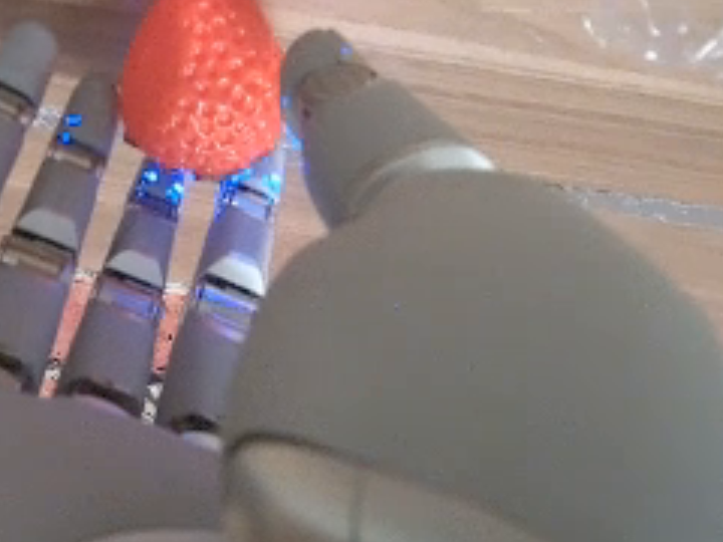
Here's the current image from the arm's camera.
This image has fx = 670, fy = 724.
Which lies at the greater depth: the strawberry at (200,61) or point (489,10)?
I think point (489,10).
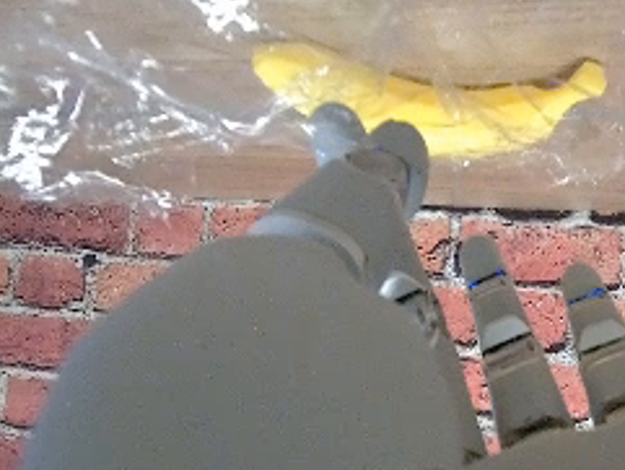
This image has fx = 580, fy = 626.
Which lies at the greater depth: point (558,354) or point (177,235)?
I think point (177,235).
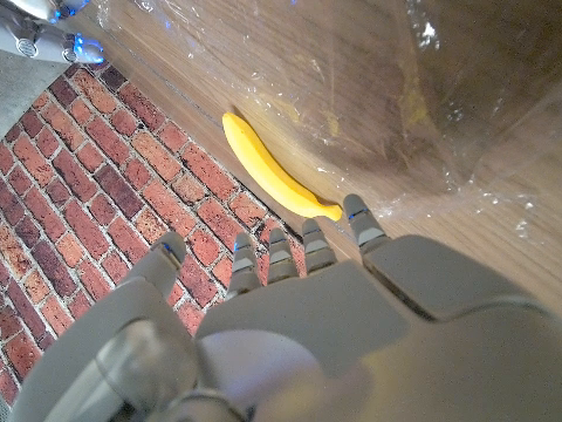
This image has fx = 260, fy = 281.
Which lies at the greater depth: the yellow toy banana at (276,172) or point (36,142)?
I think point (36,142).
